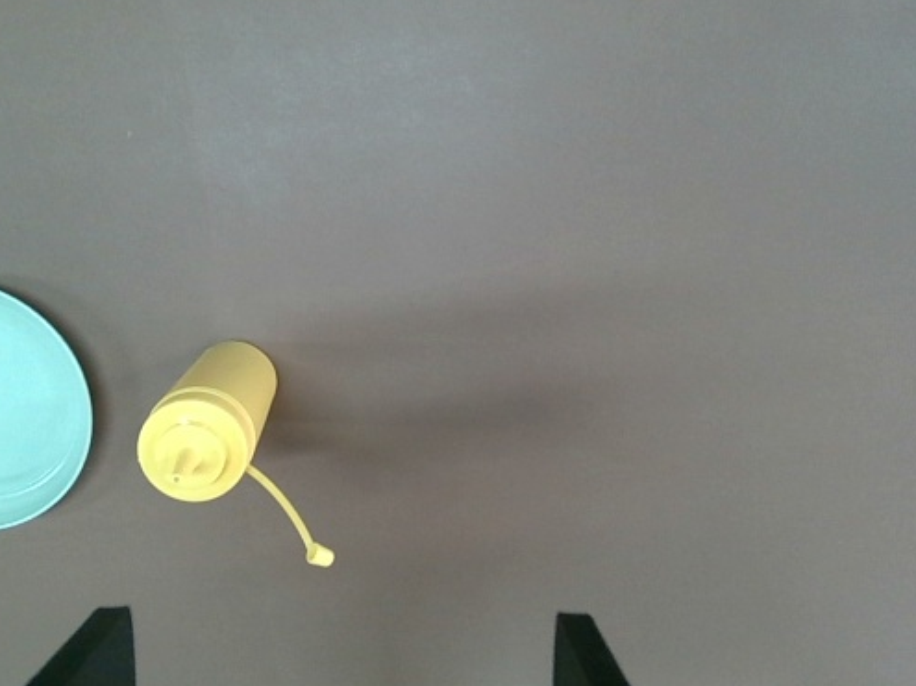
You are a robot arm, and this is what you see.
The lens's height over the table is 21.5 inches.
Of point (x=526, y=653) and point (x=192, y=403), point (x=192, y=403) is higher.
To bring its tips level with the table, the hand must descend 15.8 inches.
